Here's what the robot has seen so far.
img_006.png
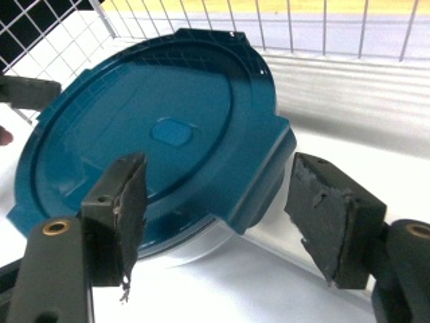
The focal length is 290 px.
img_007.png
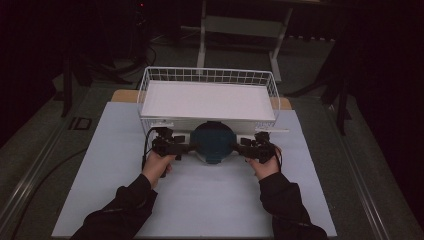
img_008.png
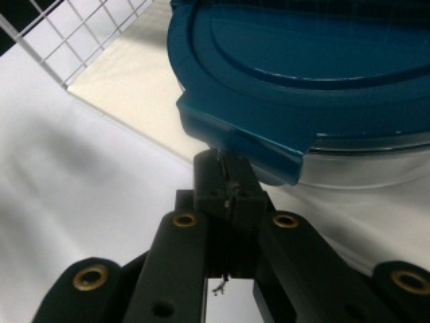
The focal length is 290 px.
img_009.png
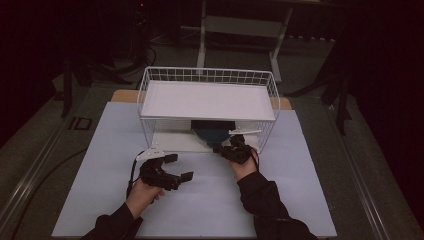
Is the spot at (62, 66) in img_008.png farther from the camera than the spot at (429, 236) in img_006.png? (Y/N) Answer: Y
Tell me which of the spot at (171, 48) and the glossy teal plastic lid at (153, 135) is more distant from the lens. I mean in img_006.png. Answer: the spot at (171, 48)
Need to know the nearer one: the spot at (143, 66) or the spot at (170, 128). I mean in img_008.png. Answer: the spot at (170, 128)
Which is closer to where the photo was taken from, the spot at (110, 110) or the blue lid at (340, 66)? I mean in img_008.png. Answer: the blue lid at (340, 66)
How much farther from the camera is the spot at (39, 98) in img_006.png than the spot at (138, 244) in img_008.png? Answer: 34 mm
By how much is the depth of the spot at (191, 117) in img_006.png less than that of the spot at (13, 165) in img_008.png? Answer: 90 mm
